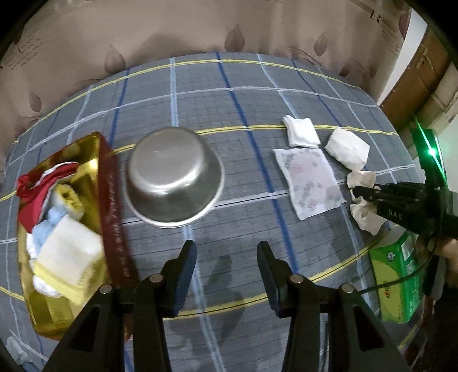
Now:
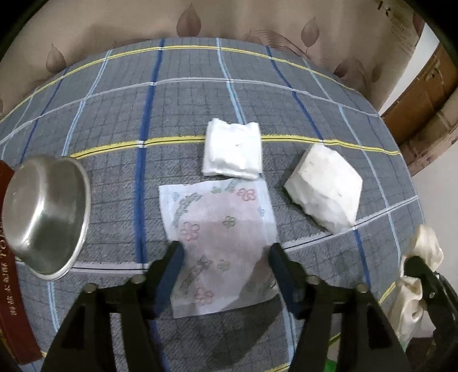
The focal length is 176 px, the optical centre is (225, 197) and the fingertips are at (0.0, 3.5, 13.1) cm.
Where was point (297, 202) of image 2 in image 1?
[333, 155]
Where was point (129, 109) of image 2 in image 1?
[224, 105]
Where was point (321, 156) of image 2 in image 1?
[342, 132]
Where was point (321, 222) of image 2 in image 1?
[347, 164]
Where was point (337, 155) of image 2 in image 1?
[351, 132]
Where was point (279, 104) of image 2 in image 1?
[313, 105]
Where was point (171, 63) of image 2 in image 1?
[234, 74]
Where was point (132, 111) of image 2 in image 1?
[227, 107]
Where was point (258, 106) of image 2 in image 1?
[302, 107]
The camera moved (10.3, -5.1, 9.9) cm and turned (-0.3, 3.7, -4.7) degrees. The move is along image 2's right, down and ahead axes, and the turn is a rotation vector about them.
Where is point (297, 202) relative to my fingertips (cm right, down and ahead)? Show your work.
Same point in image 1: (333, 155)
Lens distortion: too large to triangulate
Depth by eye: about 14.0 cm
Right of the camera: about 6.1 cm
Down from the camera: about 0.4 cm
From the fingertips = (right, down, depth) - fingertips = (6.1, 0.4, 14.0) - (0.0, 3.5, 13.1) = (6.1, -3.1, 0.9) cm
Would closing now pinch that exact spot? no
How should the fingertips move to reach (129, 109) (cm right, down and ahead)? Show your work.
Same point in image 1: (224, 105)
Lens distortion: too large to triangulate
Depth by eye: about 16.0 cm
Right of the camera: about -11.0 cm
Down from the camera: about -10.1 cm
From the fingertips = (right, down, depth) - fingertips = (-11.0, -10.1, 16.0) - (0.0, 3.5, 13.1) = (-11.0, -13.6, 2.9) cm
Would closing now pinch that exact spot? no
